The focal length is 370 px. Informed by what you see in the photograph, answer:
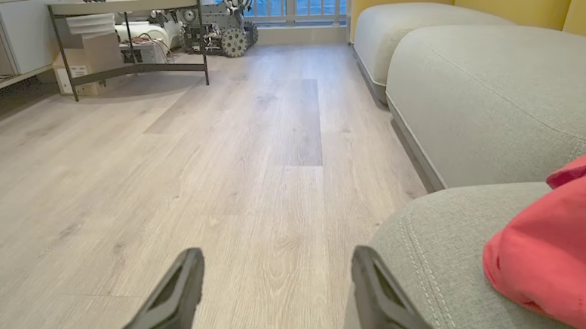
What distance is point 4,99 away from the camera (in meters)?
2.120

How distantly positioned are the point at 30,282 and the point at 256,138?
897 mm

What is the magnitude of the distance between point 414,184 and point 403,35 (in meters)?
0.756

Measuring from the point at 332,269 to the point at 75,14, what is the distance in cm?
185.7

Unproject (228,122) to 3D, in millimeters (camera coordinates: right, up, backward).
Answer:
(-279, 179, -1663)

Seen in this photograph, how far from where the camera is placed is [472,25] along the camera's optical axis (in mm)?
1349

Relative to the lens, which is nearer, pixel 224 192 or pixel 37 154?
pixel 224 192

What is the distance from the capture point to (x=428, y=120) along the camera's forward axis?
40.43 inches

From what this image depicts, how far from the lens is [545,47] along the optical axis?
3.180ft

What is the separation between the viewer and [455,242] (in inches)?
12.30

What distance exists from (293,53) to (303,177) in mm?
2111

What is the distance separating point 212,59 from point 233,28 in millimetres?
311

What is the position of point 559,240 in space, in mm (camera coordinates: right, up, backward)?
(148, -43, -212)

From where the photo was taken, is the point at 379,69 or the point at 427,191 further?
the point at 379,69

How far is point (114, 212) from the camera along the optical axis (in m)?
1.011

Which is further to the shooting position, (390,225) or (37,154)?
(37,154)

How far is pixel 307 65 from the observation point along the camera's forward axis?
2.646m

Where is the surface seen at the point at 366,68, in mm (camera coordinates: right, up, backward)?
(377, 488, -2030)

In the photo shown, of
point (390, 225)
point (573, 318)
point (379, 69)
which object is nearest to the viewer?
point (573, 318)

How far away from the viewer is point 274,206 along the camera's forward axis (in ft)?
3.365

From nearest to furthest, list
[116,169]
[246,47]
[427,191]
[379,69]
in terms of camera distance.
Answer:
[427,191] → [116,169] → [379,69] → [246,47]

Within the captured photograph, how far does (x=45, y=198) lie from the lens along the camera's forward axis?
1.089m

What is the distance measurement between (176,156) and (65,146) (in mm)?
492
